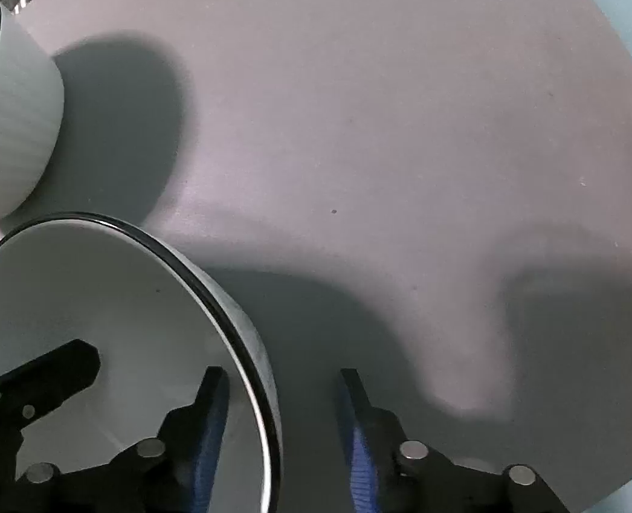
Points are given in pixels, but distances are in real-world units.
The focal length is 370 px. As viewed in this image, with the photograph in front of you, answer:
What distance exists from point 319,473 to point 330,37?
164mm

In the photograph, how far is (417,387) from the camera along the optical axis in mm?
119

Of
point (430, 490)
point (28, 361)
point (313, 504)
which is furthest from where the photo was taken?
point (313, 504)

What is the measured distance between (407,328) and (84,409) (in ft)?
0.426

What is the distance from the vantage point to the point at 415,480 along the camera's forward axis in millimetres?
67

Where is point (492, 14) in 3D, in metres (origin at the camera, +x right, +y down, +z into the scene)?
(0.076, -0.102, 0.119)

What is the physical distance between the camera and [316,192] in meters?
0.126

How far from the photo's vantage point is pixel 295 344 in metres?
0.124

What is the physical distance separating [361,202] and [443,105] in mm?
48

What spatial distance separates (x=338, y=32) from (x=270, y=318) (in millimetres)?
111

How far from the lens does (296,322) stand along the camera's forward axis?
12.4cm

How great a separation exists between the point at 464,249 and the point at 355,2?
0.106 metres

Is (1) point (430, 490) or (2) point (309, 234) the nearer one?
(1) point (430, 490)

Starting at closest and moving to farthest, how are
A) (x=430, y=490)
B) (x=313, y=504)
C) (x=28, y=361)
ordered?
1. (x=430, y=490)
2. (x=28, y=361)
3. (x=313, y=504)

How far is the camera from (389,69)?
0.407ft

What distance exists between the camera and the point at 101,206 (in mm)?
135

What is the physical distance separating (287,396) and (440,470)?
0.218ft

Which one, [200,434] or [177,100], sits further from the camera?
[177,100]

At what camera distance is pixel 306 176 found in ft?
0.414

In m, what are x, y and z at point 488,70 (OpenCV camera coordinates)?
(0.067, -0.072, 0.119)

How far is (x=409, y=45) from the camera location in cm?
12.3

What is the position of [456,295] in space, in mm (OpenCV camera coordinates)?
(47, 12, 119)

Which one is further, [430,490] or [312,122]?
[312,122]
